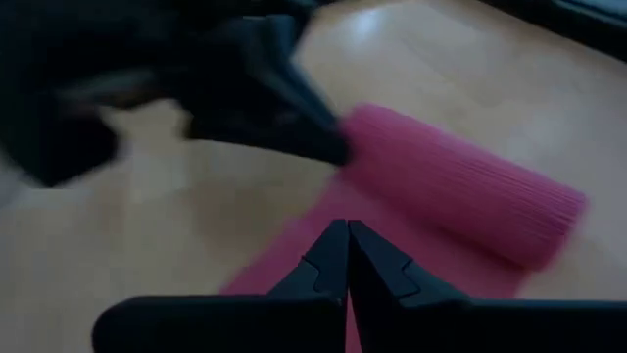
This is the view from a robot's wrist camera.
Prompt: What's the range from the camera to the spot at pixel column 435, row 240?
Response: 14.4 cm

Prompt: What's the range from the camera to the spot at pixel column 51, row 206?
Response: 20.7 cm

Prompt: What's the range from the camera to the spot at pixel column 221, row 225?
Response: 17.2 cm

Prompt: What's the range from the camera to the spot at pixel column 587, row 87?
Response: 19.5 cm

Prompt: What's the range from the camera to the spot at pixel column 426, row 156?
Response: 14.5 cm

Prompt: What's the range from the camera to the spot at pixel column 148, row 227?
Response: 18.0 cm

